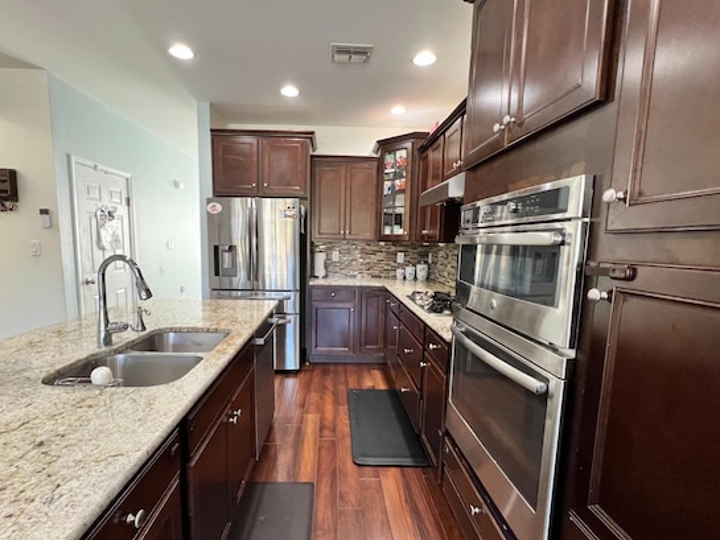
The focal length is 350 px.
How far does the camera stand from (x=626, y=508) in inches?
29.3

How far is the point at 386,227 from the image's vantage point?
12.9 ft

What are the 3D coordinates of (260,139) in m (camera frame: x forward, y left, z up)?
(3.54, 1.02, 1.32)

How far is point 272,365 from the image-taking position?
232 centimetres

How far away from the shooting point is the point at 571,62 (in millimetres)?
985

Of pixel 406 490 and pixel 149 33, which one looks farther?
pixel 149 33

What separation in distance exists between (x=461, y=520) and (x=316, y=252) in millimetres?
3109

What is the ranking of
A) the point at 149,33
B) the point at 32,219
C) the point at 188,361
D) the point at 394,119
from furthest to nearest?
1. the point at 394,119
2. the point at 32,219
3. the point at 149,33
4. the point at 188,361

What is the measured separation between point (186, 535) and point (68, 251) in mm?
3140

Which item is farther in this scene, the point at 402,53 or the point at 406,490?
the point at 402,53

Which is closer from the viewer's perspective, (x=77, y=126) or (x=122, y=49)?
(x=122, y=49)

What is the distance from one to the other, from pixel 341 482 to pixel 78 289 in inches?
118

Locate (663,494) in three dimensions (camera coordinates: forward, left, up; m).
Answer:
(0.67, -0.56, -0.42)

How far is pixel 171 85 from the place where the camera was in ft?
10.2

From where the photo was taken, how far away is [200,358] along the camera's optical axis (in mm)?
1360

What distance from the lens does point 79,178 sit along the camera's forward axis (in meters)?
3.18

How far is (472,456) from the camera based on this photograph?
4.63ft

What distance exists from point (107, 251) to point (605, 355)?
172 inches

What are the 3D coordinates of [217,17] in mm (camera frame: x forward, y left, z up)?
(2156, 886, 1542)

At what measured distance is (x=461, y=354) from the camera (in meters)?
1.56

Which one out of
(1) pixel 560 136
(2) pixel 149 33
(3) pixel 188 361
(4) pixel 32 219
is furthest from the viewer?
(4) pixel 32 219

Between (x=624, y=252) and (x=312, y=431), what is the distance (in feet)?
7.37

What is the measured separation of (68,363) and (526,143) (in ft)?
5.71
